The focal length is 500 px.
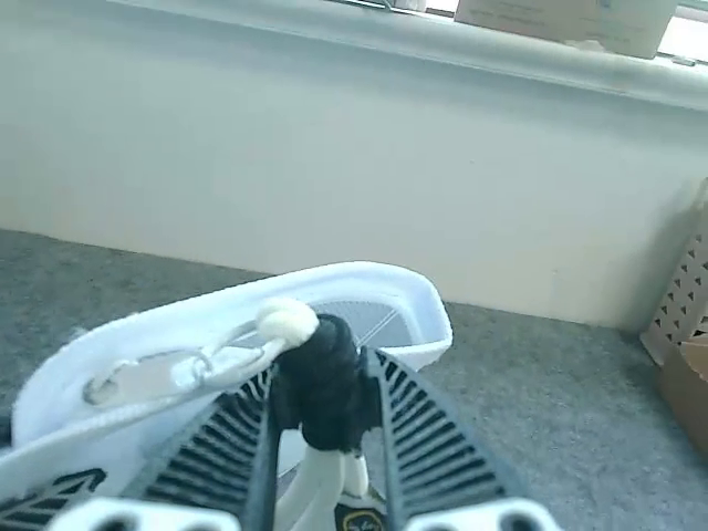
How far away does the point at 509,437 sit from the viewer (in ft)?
1.343

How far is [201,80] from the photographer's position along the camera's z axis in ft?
1.626

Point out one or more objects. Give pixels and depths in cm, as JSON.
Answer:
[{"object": "black knob", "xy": [319, 413], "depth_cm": 11.1}]

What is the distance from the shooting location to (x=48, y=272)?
0.496 metres

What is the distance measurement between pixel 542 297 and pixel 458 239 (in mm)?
137

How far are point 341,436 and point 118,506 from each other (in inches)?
2.06

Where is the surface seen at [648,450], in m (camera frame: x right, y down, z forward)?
(0.237, 0.155, 0.420)

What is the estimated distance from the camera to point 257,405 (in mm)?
102

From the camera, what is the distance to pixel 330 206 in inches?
22.16

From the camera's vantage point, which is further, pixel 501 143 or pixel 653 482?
pixel 501 143

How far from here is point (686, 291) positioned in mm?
565

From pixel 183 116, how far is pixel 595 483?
1.638ft

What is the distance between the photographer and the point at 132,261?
0.540 metres

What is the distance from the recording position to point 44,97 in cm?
49.7

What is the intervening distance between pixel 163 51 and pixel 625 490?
0.553 m

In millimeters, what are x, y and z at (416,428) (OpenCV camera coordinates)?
(9, 30, 93)

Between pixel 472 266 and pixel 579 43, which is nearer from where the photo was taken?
pixel 579 43

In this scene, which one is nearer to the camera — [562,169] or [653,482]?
[653,482]
